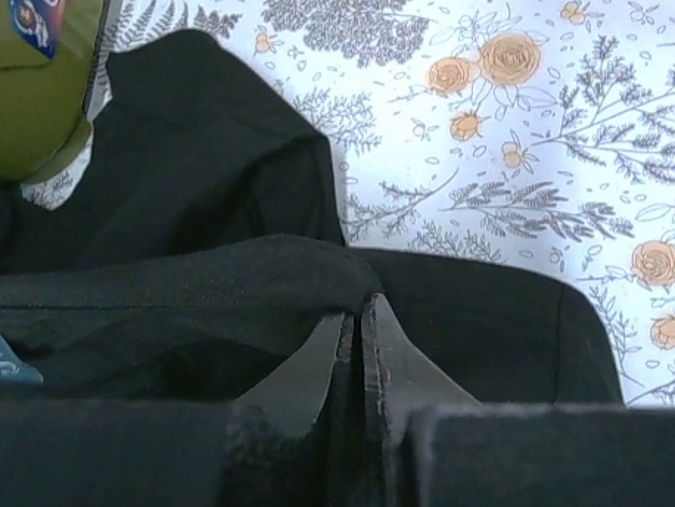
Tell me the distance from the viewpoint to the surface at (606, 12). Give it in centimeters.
About 36.6 cm

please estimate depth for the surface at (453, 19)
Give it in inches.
About 15.5 in

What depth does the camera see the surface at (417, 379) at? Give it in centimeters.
About 9.2 cm

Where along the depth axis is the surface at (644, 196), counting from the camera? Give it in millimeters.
About 335 mm

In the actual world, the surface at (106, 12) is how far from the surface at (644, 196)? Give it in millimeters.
About 424 mm

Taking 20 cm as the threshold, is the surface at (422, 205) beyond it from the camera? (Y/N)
Y

